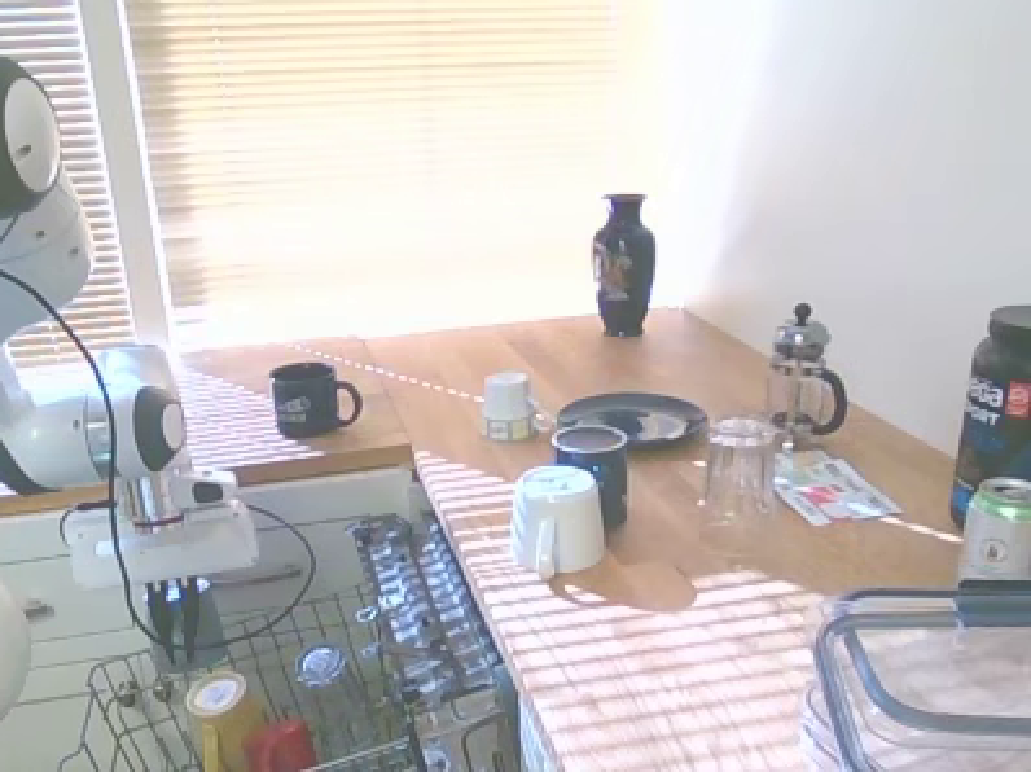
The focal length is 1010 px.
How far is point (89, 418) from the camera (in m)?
0.954
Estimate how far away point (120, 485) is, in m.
1.063
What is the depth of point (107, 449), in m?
0.958
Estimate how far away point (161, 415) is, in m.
0.977
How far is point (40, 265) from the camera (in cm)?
77.3
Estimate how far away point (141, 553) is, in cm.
109.9
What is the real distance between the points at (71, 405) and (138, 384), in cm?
6.5
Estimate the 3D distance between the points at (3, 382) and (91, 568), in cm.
26.7
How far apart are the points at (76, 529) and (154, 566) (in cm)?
9.0
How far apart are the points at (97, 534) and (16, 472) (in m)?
0.149
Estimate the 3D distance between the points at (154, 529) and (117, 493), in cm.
5.8
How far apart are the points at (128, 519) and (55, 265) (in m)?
0.376
